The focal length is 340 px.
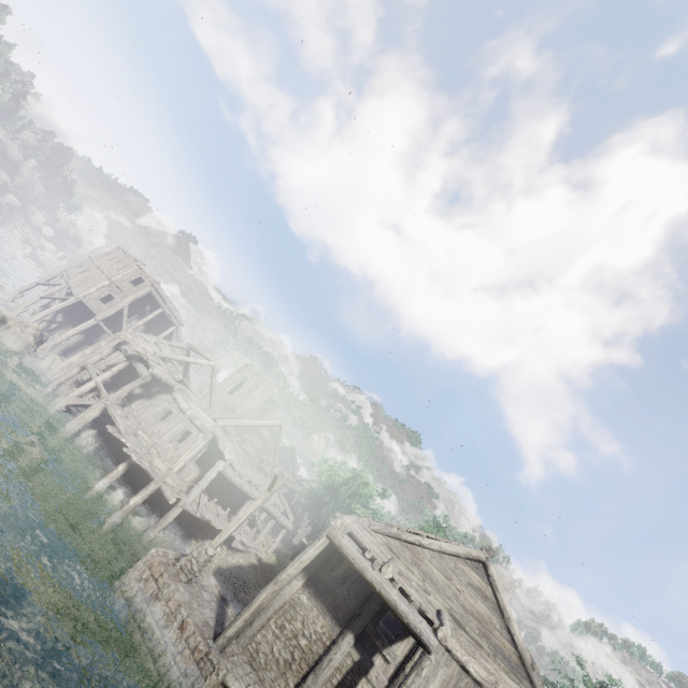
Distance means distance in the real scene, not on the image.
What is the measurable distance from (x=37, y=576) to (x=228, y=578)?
11.6 m

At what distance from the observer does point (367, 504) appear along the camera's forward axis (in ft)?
115

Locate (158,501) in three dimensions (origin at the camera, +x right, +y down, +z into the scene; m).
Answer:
(-9.69, 8.23, 17.97)

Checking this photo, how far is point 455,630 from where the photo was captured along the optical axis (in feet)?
40.1

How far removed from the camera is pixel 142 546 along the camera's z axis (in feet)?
49.1

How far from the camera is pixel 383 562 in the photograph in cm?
1187

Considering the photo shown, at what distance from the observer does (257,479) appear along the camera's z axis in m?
21.0

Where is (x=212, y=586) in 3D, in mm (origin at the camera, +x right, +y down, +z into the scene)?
(-5341, 9833, 13953)

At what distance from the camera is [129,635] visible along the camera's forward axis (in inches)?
403

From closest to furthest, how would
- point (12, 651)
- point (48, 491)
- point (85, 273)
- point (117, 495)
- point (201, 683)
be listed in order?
1. point (12, 651)
2. point (201, 683)
3. point (48, 491)
4. point (117, 495)
5. point (85, 273)

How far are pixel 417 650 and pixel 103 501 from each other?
14189 millimetres

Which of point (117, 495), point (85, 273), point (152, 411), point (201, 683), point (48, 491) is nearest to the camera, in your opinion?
point (201, 683)

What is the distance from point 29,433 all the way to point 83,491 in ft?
10.7

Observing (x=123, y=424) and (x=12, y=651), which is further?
(x=123, y=424)

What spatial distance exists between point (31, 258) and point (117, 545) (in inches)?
2897

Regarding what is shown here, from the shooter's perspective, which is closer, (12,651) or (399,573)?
(12,651)

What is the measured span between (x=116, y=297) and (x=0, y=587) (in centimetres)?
2717

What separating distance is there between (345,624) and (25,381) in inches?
817

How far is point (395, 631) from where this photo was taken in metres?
23.1

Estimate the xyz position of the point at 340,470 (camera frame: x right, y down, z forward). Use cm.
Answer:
(-41, 1367, 3722)

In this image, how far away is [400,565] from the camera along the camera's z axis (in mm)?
13414

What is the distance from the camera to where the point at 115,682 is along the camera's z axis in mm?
8570
